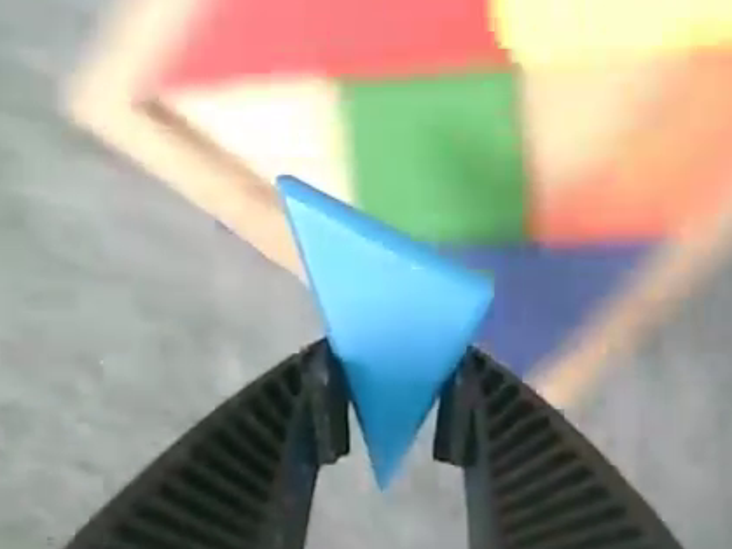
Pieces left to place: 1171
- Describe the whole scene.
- Two black ridged gripper fingers hold a light-blue triangle in the foreground. Behind it, a blurry wooden frame holds red, yellow, green, orange and dark-blue pieces, with a pale area showing between them. The frame rests on a grey surface.
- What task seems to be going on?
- A triangular piece seems to be being placed into or taken out of a puzzle.
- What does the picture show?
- A black gripper holds a light-blue triangular piece near a colourful shape puzzle in a wooden frame.
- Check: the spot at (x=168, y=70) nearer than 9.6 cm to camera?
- nope
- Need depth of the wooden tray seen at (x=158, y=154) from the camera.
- 15.9 cm
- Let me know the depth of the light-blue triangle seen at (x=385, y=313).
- 11.6 cm
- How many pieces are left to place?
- 1171 pieces
